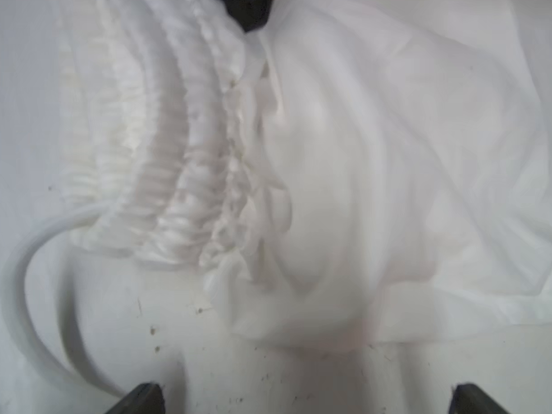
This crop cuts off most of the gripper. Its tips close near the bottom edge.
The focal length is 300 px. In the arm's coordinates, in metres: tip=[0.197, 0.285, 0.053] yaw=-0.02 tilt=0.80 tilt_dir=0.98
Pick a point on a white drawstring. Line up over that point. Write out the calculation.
White drawstring: pixel (15, 288)
Spot straight below the gripper: (260, 368)
Error right in the picture ≈ -0.084 m
Error up in the picture ≈ 0.031 m
Picture right, in the arm's axes = (cos(yaw), sin(yaw)) = (cos(-0.02), sin(-0.02)) = (1.000, -0.020)
Picture up, in the arm's axes = (-sin(yaw), cos(yaw)) = (0.020, 1.000)
Move = error right × picture right + error up × picture up = -0.084 × (1.000, -0.020) + 0.031 × (0.020, 1.000) = (-0.083, 0.033) m
Target = tip + move = (0.197, 0.285) + (-0.083, 0.033) = (0.114, 0.318) m
Length of the move = √((-0.083)² + 0.033²) = 0.089 m
Lined up before moving (within 0.02 m)? 0.089 ≥ 0.02, so no
